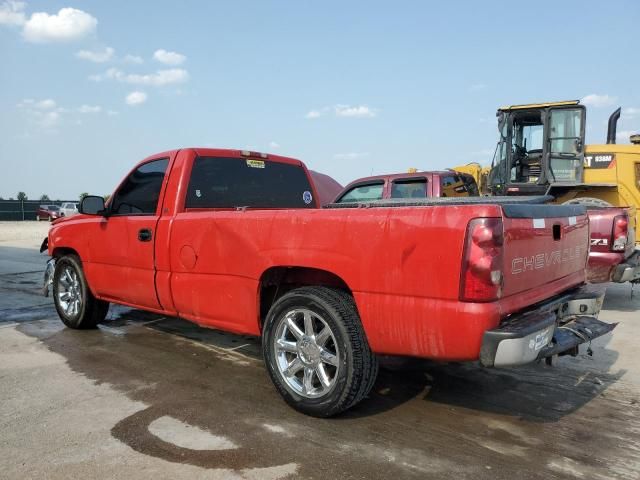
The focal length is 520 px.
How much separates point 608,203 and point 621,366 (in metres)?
6.19

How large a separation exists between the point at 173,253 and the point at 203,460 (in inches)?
77.4

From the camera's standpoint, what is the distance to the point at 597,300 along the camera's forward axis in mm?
3816

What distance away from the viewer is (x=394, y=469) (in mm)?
2801

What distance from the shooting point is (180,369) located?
451 centimetres

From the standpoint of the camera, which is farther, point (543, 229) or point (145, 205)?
point (145, 205)

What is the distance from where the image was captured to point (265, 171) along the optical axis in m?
5.30

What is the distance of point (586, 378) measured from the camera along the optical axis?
4344mm

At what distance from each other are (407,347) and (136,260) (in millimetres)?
2883

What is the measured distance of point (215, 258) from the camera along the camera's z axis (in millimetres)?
4070

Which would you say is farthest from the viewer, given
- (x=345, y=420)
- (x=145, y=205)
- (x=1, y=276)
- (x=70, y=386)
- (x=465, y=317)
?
(x=1, y=276)

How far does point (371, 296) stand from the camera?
10.2 feet

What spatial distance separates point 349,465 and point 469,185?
7428mm

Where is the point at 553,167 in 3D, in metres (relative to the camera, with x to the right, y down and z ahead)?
(4.87, -1.51, 10.88)

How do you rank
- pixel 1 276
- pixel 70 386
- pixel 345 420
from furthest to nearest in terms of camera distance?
pixel 1 276
pixel 70 386
pixel 345 420

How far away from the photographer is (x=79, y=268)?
571cm

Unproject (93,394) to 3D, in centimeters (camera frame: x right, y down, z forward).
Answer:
(-170, 116, 390)

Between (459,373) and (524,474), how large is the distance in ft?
5.55

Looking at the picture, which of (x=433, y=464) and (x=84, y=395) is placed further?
(x=84, y=395)

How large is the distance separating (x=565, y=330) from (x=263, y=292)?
2110 millimetres

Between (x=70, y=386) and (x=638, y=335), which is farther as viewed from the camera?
(x=638, y=335)

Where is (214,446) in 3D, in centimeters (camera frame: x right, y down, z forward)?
(-62, 122, 307)

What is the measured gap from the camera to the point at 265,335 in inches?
146
